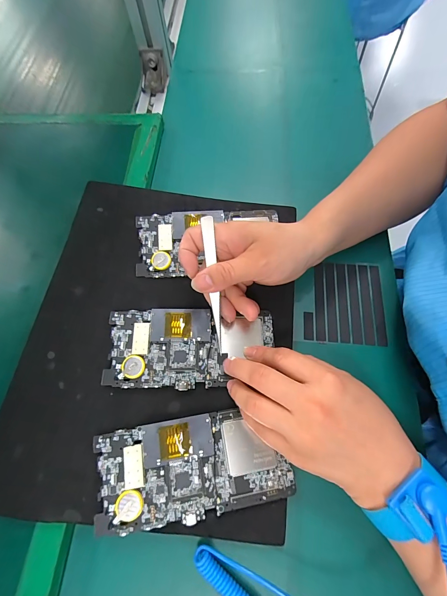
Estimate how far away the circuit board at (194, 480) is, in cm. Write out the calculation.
Opposite edges: (93, 519), (294, 480)
Actual size across the line of sight ≈ 16.7 cm
Size in the image = sqrt((294 - 93)^2 + (519 - 480)^2) = 205 px
Focal length ≈ 290 px
Distance from the camera = focal length * actual size / size in the image = 290 * 16.7 / 205 = 23.6 cm
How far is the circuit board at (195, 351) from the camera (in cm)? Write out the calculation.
Opposite edges: (110, 339), (274, 343)
Actual size across the line of sight ≈ 15.5 cm
Size in the image = sqrt((274 - 110)^2 + (343 - 339)^2) = 164 px
Distance from the camera = focal length * actual size / size in the image = 290 * 15.5 / 164 = 27.4 cm
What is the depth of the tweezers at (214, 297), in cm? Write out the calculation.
Opposite edges: (209, 216), (220, 351)
Actual size across the line of sight ≈ 12.2 cm
Size in the image = sqrt((220 - 209)^2 + (351 - 216)^2) = 135 px
Distance from the camera = focal length * actual size / size in the image = 290 * 12.2 / 135 = 26.2 cm
